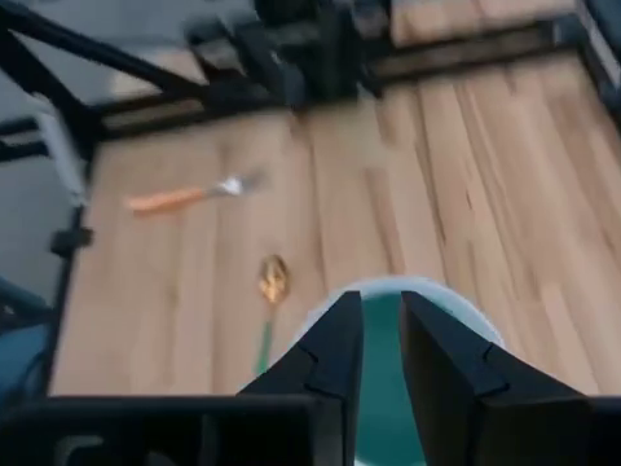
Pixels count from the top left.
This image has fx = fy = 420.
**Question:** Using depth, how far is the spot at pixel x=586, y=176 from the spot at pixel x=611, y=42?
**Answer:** 0.221 m.

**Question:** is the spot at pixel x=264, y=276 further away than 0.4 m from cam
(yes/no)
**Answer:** Yes.

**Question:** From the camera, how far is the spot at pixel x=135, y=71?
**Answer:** 0.568 m.

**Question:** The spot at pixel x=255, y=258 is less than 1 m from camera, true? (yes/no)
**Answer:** Yes.

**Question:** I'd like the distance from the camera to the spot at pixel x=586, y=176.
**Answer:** 0.488 m.

